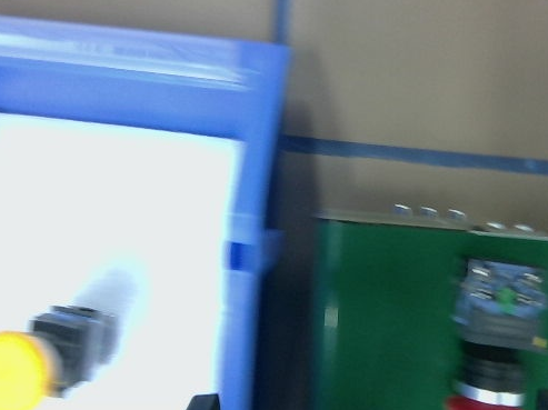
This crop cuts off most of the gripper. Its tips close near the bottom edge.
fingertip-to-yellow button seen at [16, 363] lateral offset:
left 6.0 inches
